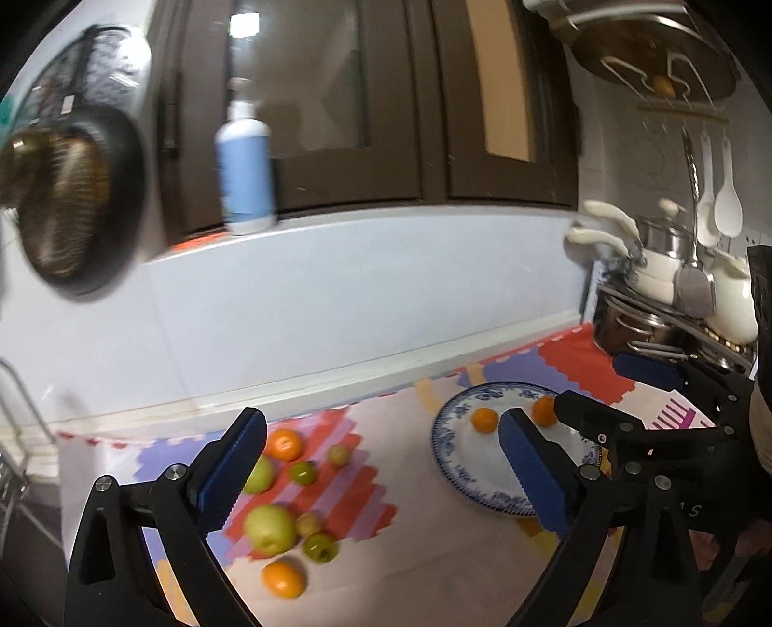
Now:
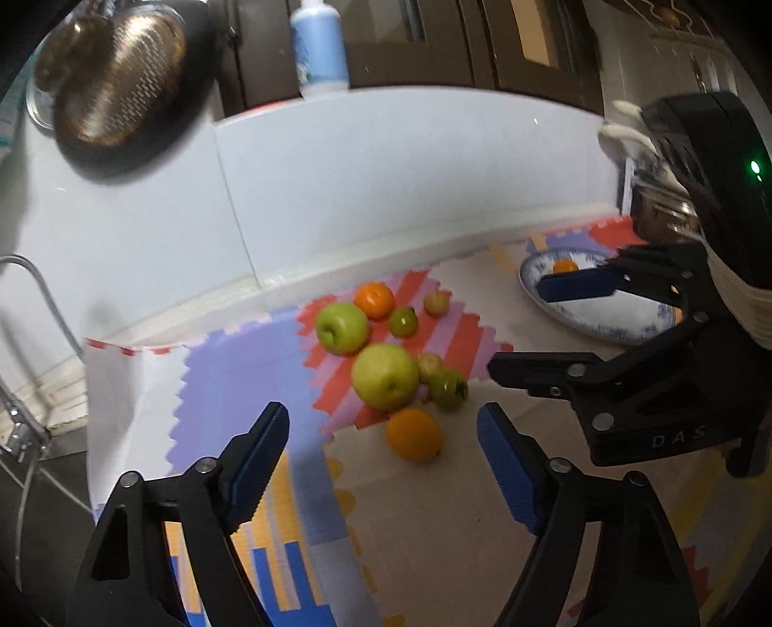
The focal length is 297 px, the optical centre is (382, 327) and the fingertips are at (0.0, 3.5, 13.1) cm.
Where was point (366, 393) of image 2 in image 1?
[252, 542]
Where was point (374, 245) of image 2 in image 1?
[297, 383]
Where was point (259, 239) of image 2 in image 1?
[193, 372]
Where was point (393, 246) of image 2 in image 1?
[314, 385]
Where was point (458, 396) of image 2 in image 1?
[323, 558]
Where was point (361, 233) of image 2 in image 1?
[284, 372]
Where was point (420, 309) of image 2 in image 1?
[325, 458]
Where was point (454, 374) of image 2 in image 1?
[324, 539]
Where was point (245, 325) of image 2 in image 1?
[184, 439]
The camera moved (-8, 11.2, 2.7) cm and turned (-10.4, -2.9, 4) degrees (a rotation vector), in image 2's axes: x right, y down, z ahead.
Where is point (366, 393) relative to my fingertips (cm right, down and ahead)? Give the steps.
In image 1: (252, 542)
Lens distortion: too large to triangulate
Depth: about 20.1 cm
Right of the camera = (x - centre x) * depth / focal length = (366 - 382) * 20.1 / 297 = -1.1 cm
Down from the camera = (y - centre y) * depth / focal length = (393 - 327) * 20.1 / 297 = 4.5 cm
From the fingertips = (right, down, depth) - fingertips = (-1.1, 4.5, 20.1) - (0.0, 3.5, 13.1) = (-1.1, 1.0, 7.0) cm
Between the fingers? no
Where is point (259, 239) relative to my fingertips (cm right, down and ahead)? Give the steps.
In image 1: (193, 372)
Lens distortion: too large to triangulate
Depth: about 30.9 cm
Right of the camera: about -14.1 cm
Down from the camera: about -10.1 cm
From the fingertips = (right, down, depth) - fingertips = (-14.1, -10.1, 30.9) - (0.0, 3.5, 13.1) = (-14.1, -13.6, 17.8) cm
Between the fingers? no
